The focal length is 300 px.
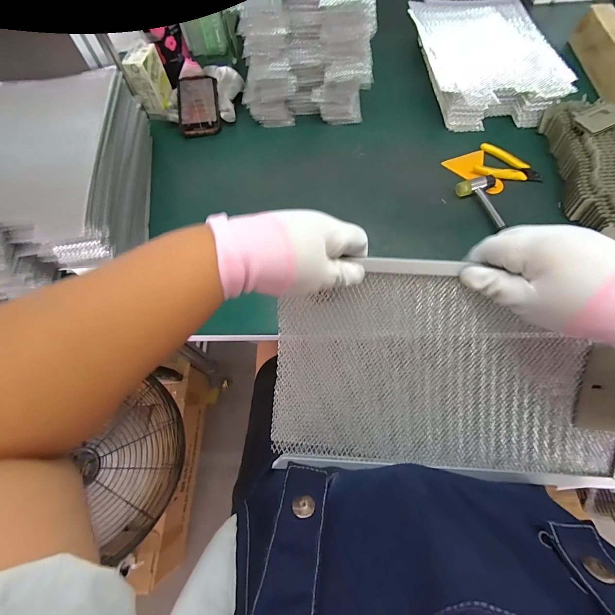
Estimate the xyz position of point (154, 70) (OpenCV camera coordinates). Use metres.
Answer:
(-0.293, -0.453, 0.578)

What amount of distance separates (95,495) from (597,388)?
2.677ft

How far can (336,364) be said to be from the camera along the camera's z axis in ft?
1.046

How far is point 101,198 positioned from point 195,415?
82.0 cm

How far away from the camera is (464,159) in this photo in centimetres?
56.3

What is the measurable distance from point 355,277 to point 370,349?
88mm

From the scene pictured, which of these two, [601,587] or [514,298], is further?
[514,298]

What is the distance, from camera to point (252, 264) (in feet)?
0.667

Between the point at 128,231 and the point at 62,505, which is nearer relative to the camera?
the point at 62,505

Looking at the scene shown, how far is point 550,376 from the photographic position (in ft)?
0.927

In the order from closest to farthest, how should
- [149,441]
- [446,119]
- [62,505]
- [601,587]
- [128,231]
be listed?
[601,587]
[62,505]
[128,231]
[446,119]
[149,441]

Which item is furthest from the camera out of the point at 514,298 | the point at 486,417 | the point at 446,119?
the point at 446,119

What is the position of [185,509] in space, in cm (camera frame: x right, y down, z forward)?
(-37.4, 62.0, 92.6)

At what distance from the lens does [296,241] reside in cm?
21.3

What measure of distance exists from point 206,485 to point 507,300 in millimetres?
1111

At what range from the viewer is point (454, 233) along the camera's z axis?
52.1cm

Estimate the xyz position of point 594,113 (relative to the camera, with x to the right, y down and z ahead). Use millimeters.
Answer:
(484, -328, 510)

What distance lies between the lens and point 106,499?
0.616 meters

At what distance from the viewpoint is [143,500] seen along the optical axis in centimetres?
67.3

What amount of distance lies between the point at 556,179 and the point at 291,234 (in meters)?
0.583

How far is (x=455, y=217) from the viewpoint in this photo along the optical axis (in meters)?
0.525

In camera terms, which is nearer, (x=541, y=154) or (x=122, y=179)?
(x=122, y=179)

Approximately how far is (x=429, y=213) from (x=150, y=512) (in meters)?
0.862
